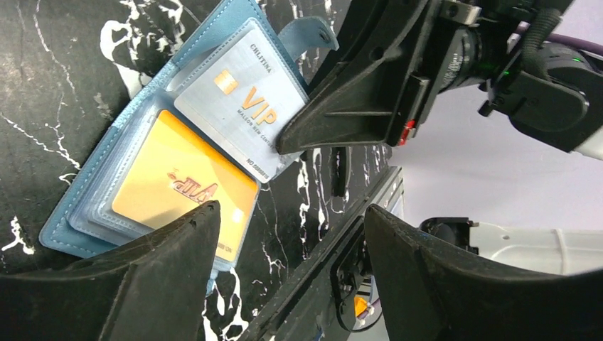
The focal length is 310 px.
- Along the approach vector, what's the offset from the TCP to the gold credit card at pixel column 180, row 175? Reply in plain English.
- Roughly 0.017 metres.
- Sideways distance, fingertips to the gold credit card at pixel column 180, row 175? Reply in plain English.
- Probably 0.056 metres to the left.
